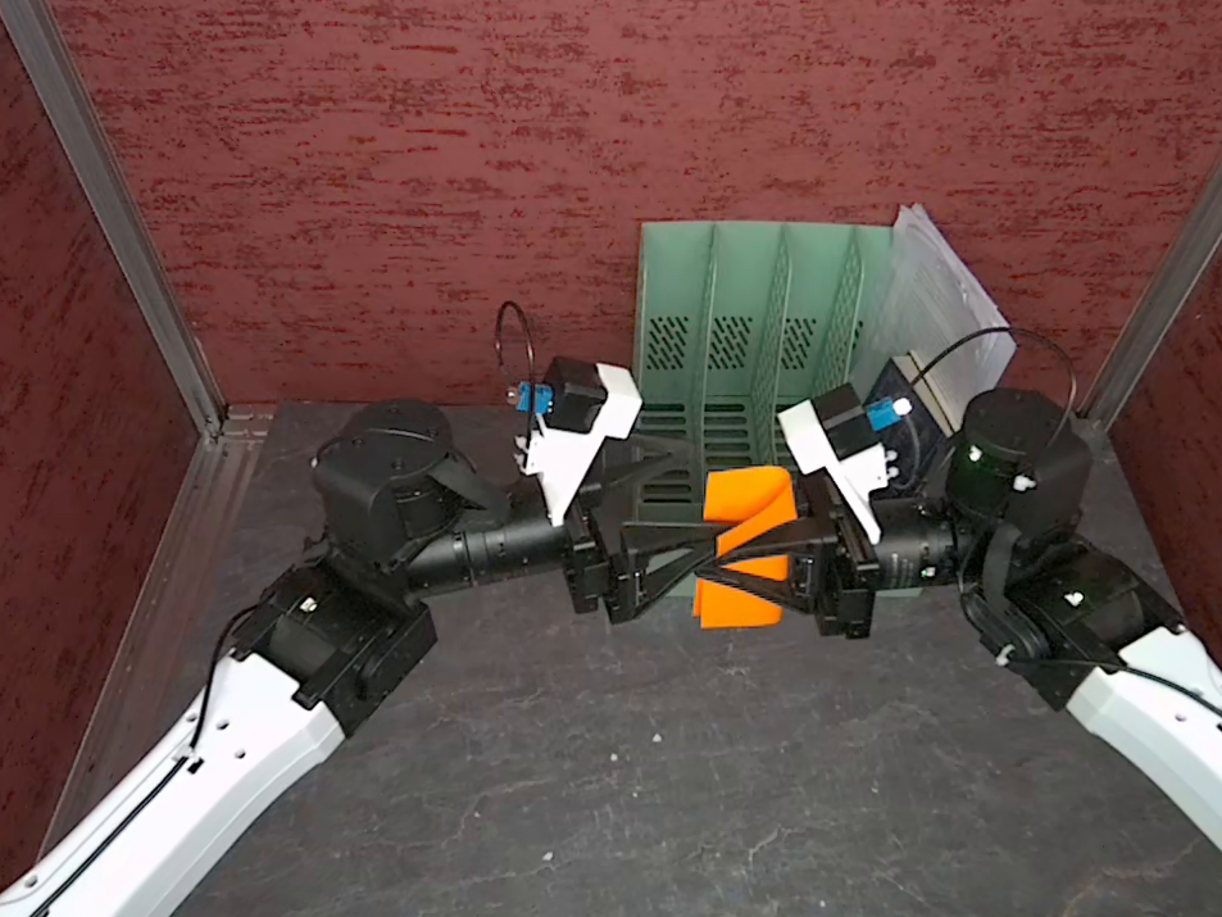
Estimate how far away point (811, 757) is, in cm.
93.4
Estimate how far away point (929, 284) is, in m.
1.000
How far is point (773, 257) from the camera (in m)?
1.076
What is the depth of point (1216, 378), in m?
1.039
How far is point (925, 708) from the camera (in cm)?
96.8
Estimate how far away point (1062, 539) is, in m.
0.549
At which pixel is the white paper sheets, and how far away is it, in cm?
(940, 317), 98.5 cm
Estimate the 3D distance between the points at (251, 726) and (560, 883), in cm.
48.2
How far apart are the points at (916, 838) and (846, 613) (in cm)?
43.8
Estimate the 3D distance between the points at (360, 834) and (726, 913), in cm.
34.8
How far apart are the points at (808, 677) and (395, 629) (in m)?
0.601
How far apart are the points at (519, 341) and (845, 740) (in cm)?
62.1
